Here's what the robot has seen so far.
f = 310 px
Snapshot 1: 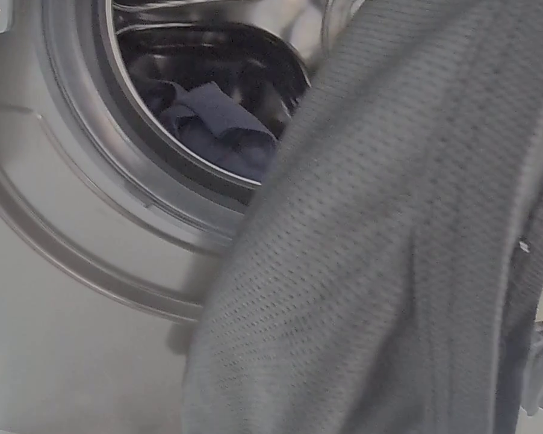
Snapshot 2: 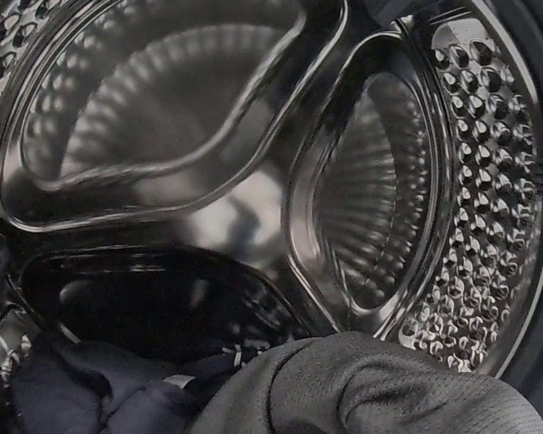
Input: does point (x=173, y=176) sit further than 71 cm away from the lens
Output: no
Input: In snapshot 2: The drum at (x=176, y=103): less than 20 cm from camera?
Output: no
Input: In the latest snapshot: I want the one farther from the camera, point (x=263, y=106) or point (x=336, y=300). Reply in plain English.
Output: Of point (x=263, y=106) and point (x=336, y=300), the one sitting further away is point (x=336, y=300).
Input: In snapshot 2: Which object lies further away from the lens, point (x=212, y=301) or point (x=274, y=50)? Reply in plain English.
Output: Given point (x=212, y=301) and point (x=274, y=50), the farther one from the lens is point (x=212, y=301).
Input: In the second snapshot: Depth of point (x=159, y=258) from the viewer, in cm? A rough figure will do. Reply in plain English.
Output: The distance from the camera to point (x=159, y=258) is 31 cm.
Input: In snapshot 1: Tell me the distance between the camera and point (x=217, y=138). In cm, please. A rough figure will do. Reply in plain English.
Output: The photo places point (x=217, y=138) at a depth of 28 cm.
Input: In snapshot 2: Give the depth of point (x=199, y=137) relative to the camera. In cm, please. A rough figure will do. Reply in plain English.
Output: The camera is separated from point (x=199, y=137) by 29 cm.
